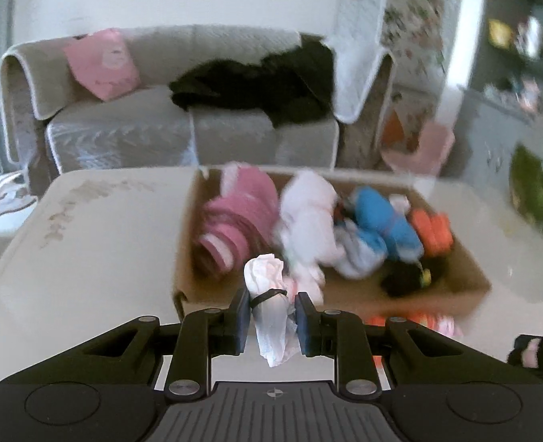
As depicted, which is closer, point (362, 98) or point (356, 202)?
point (356, 202)

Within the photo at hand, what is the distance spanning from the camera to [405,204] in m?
0.39

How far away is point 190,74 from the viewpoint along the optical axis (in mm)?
1121

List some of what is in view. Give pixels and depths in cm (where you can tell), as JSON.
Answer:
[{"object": "black band", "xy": [267, 296]}, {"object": "shallow brown cardboard box", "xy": [436, 302], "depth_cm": 24.7}]

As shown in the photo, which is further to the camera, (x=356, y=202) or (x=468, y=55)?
(x=468, y=55)

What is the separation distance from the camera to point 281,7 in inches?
55.51

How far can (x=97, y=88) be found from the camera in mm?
1081

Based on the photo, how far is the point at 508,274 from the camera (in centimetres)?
36.1

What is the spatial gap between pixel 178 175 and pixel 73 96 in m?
1.05

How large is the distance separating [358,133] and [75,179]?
1.10 meters

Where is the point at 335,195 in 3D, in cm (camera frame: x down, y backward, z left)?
(-2.6, -29.9, -6.5)

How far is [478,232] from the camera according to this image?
0.45 m

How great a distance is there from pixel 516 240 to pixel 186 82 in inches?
47.75

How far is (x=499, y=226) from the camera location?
0.49 metres

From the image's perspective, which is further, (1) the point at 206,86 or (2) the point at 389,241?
(1) the point at 206,86

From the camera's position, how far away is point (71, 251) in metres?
0.30

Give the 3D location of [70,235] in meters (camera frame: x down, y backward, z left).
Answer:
(0.017, -0.321, 0.258)

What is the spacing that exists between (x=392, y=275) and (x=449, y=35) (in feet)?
5.33
